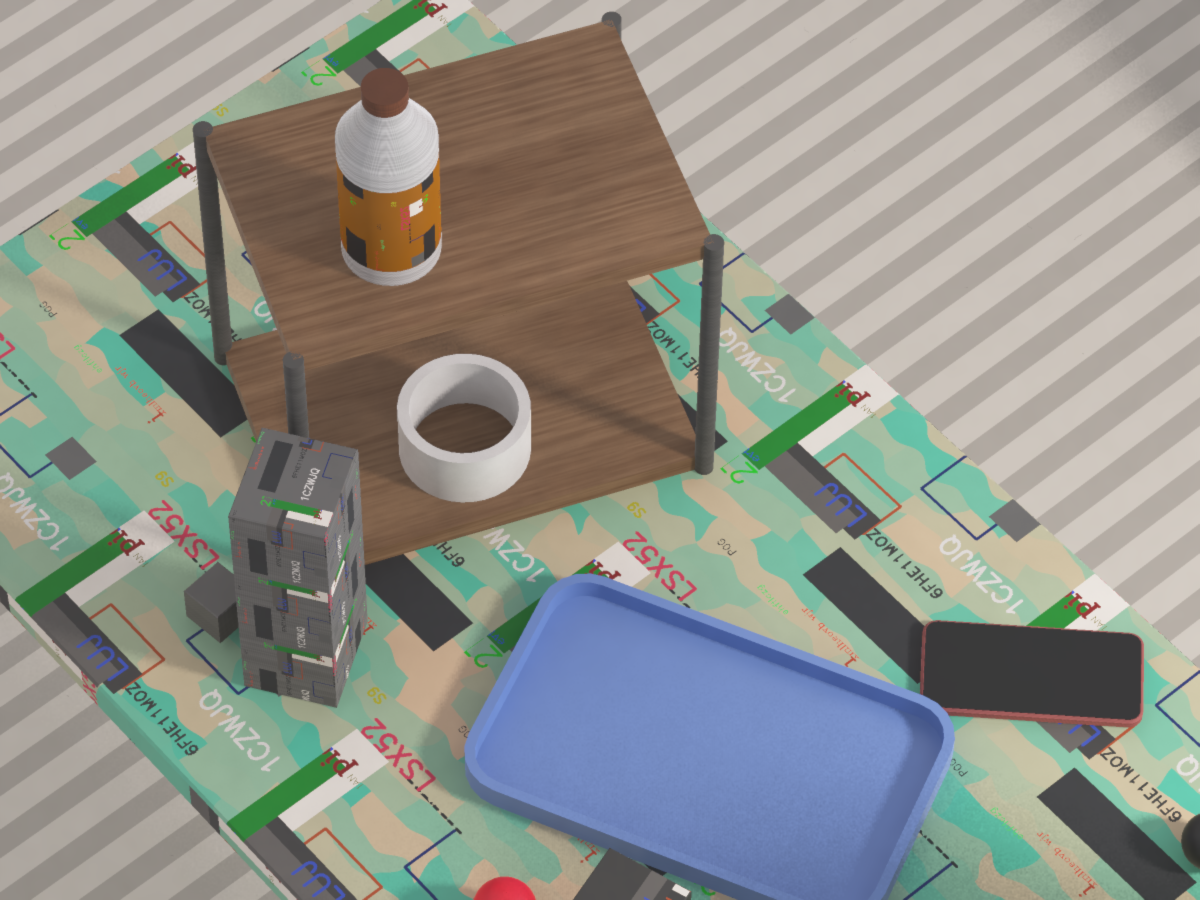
1. How far does the box at 299,566 lie from the point of view of this shot? Measure in m.
Roughly 3.22 metres
2. In the actual world, the tray at 707,748 is how far from the phone at 1033,673? Measure in m.
Roughly 0.23 metres
3. If I drew a straight line from the bottle at 388,183 to the box at 299,566, how long would it be? Measure in m.
Roughly 0.26 metres
4. Does the phone at 1033,673 sit beyond the 2 metres mark from the camera?
Yes
5. Looking at this photo, what's the depth of the bottle at 388,183? Measure in m.
Roughly 3.14 metres
6. What depth would a depth sensor at the camera report for the spot at 473,781? Measure in m.
Roughly 3.31 metres
7. For the spot at 100,167 and the spot at 271,361, which is farther from the camera?
The spot at 100,167
8. camera to the tray at 707,748 distance pls
Measure in m.
Roughly 3.34 metres
